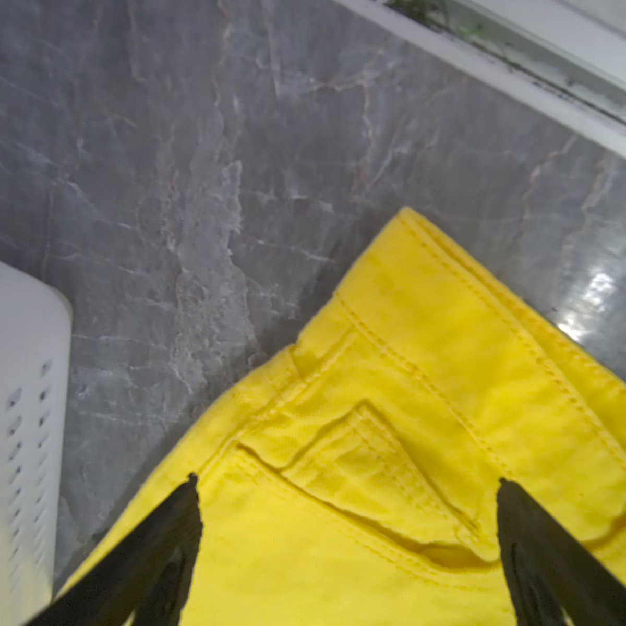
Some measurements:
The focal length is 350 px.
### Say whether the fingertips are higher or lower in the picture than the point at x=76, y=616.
The fingertips are higher in the picture.

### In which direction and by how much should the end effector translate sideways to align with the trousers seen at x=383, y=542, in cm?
It's 1.5 cm to the right.

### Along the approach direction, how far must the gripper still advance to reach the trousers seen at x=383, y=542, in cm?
2.2 cm.

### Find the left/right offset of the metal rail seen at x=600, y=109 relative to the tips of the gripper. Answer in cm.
Maybe 6.5 cm to the right.

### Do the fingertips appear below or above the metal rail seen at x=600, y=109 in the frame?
In the frame, the fingertips are below the metal rail seen at x=600, y=109.

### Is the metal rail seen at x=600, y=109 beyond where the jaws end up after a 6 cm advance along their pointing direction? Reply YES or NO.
NO

